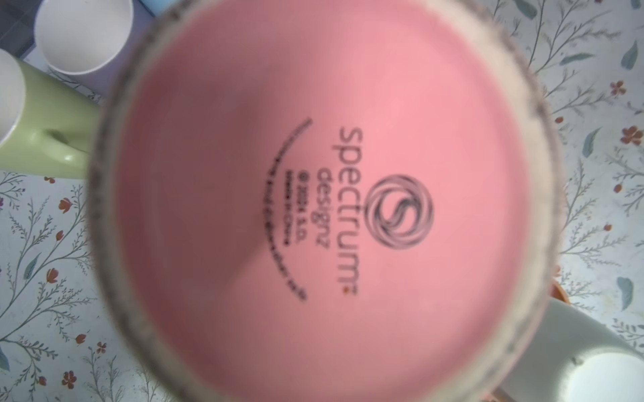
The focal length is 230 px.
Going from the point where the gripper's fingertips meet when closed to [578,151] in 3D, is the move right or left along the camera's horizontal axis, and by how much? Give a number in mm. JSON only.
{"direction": "right", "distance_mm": 251}

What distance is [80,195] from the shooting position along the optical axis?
26.1cm

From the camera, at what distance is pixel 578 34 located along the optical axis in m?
0.232

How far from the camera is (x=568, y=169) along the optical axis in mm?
219

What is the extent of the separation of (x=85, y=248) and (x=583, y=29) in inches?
22.68

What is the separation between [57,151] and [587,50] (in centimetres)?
48.0

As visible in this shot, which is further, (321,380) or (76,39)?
(76,39)

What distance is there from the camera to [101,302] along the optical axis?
24.5 cm

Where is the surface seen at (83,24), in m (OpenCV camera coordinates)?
(-0.216, -0.149, 0.204)

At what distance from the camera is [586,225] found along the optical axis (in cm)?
21.3

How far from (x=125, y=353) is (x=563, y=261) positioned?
44.5cm

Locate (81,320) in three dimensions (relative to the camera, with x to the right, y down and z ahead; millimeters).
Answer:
(-262, 121, 245)

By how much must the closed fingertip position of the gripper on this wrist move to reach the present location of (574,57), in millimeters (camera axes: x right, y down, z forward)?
(258, -189, 136)

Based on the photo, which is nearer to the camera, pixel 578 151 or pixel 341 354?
pixel 341 354

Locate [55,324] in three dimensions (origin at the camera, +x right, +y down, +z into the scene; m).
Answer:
(-0.292, 0.126, 0.247)

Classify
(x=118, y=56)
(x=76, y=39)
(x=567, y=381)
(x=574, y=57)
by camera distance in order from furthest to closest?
1. (x=574, y=57)
2. (x=76, y=39)
3. (x=118, y=56)
4. (x=567, y=381)

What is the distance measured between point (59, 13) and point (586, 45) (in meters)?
0.494

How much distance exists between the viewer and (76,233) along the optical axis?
25.6 cm

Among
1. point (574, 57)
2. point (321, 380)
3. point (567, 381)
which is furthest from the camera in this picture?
point (574, 57)

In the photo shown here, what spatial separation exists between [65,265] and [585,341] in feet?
1.454

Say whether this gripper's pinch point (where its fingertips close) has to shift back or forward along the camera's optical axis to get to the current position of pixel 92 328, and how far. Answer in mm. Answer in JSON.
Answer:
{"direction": "forward", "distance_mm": 149}

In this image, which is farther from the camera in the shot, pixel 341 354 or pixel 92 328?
pixel 92 328

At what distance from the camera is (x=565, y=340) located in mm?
117

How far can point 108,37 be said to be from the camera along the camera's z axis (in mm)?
220

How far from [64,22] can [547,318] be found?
416 millimetres

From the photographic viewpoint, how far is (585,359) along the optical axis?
0.110 m

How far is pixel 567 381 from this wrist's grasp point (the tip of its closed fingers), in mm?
125
